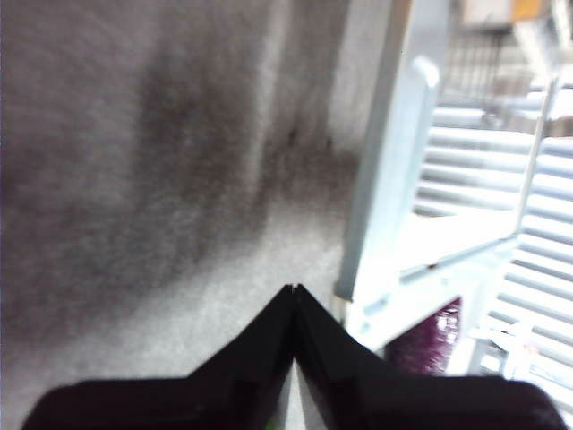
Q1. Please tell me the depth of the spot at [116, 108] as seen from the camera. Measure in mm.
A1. 95

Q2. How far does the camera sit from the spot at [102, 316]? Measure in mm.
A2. 106

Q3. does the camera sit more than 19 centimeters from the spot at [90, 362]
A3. no

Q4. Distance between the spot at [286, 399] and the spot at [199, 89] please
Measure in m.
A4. 0.087

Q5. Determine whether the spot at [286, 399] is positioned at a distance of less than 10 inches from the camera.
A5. yes

